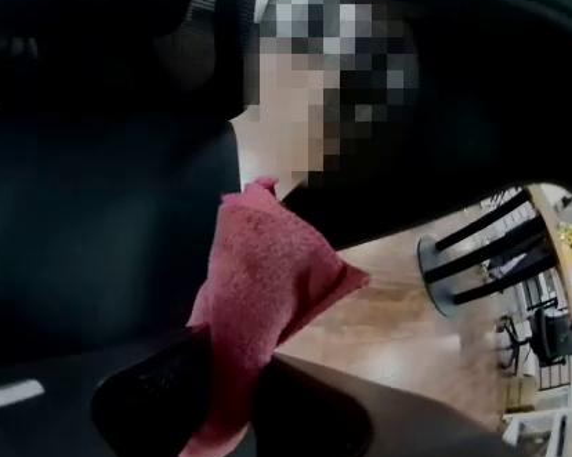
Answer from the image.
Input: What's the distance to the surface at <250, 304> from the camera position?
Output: Approximately 88 millimetres.
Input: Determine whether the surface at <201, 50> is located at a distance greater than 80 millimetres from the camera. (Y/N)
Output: Y
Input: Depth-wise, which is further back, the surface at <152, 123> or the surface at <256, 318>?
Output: The farther one is the surface at <152, 123>.
